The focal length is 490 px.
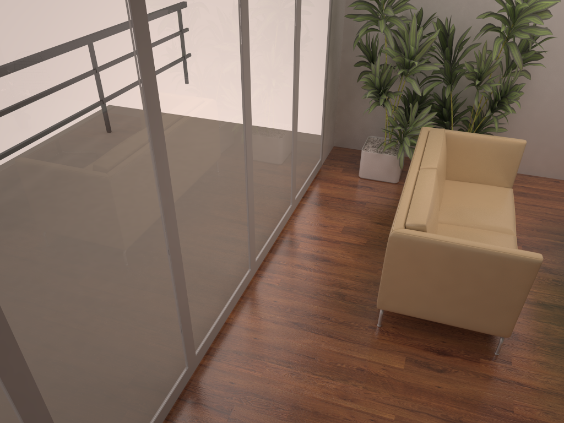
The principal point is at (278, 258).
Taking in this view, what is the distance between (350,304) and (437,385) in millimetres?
863

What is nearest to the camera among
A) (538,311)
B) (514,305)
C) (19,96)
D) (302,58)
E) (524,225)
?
(19,96)

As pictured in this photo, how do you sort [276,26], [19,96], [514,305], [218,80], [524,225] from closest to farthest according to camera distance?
1. [19,96]
2. [218,80]
3. [514,305]
4. [276,26]
5. [524,225]

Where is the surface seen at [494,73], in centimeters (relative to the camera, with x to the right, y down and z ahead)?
(215, -184, 482)

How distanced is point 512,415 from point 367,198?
256cm

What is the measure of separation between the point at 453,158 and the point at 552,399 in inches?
85.7

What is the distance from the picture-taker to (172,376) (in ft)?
9.13

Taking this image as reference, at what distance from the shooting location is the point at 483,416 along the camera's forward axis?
112 inches

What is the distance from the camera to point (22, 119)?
4.66ft

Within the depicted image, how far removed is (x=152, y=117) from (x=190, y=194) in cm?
56

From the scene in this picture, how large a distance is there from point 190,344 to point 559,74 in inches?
169

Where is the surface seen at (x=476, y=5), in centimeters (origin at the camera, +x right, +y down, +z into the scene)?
(186, -237, 455)

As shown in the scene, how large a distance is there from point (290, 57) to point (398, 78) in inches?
78.3

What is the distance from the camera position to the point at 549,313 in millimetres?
3536

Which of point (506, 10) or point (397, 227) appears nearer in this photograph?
point (397, 227)

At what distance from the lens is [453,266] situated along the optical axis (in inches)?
115

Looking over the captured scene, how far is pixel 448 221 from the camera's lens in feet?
12.4

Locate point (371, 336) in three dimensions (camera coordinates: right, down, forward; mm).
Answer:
(640, 533, 3345)

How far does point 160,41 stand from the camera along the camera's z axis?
1.99 meters

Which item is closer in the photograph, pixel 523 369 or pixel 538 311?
pixel 523 369

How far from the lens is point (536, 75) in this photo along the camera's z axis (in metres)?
4.71

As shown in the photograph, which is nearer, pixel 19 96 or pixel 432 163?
pixel 19 96

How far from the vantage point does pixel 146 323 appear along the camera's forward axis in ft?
7.77
